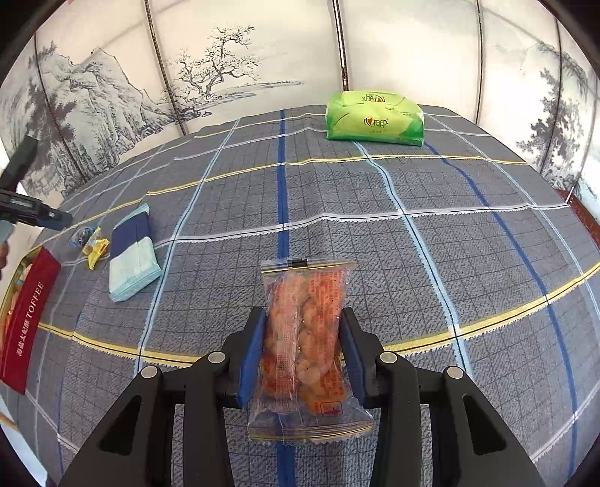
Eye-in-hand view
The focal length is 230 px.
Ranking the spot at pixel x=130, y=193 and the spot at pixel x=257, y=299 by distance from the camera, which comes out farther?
spot at pixel x=130, y=193
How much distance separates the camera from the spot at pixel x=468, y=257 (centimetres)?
14.1
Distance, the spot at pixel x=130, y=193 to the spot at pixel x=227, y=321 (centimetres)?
32.8
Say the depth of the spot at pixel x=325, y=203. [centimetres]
20.0
